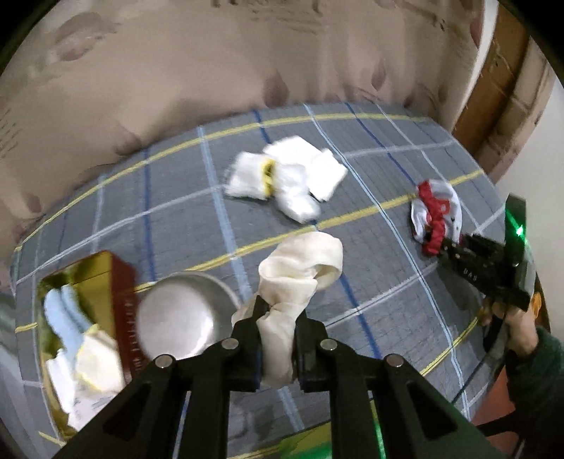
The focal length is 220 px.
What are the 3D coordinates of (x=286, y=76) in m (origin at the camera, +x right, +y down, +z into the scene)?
(0.015, -0.304, 0.309)

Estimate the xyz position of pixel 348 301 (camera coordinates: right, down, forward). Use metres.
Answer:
(0.076, 0.063, 0.222)

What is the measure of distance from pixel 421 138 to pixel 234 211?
0.462 m

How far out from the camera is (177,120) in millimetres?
300

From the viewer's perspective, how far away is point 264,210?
274 mm

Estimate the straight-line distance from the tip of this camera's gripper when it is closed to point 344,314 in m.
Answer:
0.118

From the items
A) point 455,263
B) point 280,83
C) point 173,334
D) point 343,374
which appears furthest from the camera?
point 280,83

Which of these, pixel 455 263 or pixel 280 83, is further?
pixel 280 83

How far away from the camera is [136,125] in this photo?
0.866ft

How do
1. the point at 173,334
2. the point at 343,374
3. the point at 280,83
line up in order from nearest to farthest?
the point at 343,374 → the point at 173,334 → the point at 280,83

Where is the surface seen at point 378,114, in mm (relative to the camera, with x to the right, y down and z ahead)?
(235, -302, 404)

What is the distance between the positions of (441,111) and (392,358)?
72.9 centimetres

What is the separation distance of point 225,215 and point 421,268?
0.267 metres

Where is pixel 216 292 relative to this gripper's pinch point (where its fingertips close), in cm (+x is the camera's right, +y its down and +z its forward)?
(-6.2, 1.5, 7.9)

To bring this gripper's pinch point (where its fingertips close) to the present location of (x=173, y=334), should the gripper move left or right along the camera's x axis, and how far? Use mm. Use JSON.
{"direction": "left", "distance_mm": 93}

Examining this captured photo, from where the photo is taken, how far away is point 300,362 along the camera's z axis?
0.071 m

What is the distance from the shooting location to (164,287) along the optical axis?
18.4cm

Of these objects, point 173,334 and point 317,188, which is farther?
point 317,188

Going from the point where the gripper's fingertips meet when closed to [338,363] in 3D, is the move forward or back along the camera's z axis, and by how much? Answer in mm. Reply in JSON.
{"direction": "back", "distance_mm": 67}

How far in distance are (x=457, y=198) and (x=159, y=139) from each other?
0.490 m

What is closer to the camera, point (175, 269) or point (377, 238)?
point (175, 269)

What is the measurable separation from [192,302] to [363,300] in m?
0.177

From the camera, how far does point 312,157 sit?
28.4 cm

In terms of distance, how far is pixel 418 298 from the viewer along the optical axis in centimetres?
22.3

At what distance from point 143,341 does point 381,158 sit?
43.1 cm

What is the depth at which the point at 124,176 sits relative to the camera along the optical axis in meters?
0.294

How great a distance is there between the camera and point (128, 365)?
14.4 cm
